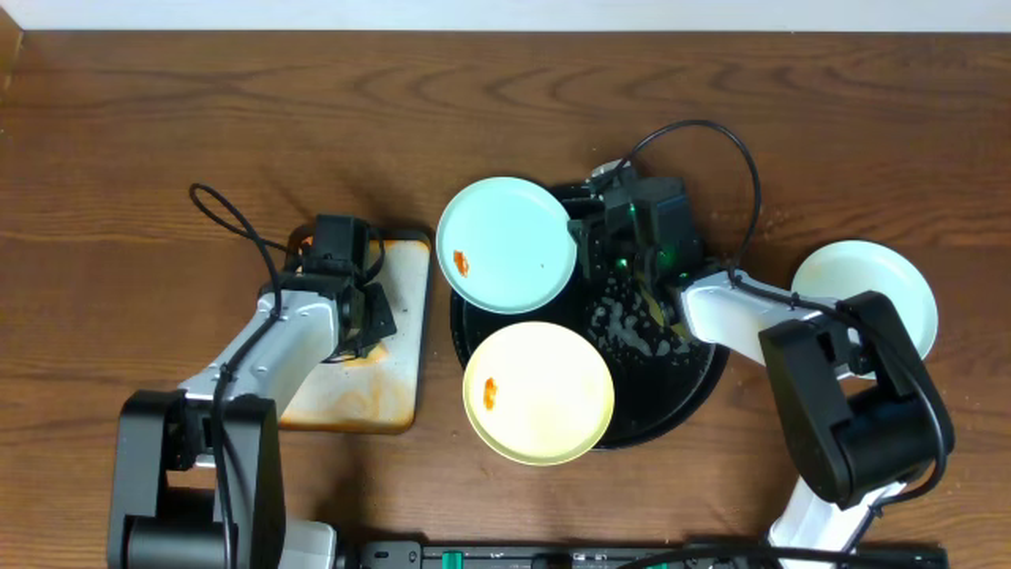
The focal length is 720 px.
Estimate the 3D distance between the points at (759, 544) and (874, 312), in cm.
32.1
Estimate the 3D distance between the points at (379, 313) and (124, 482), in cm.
40.8
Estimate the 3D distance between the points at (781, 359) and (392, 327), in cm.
46.6
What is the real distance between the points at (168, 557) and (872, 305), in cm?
49.4
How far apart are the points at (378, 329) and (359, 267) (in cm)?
11.1
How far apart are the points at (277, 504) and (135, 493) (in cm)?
8.7
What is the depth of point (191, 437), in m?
0.48
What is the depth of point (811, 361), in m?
0.49
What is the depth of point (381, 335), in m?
0.83
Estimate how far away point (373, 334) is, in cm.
83.2
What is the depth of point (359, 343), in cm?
83.0
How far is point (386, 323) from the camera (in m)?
0.83
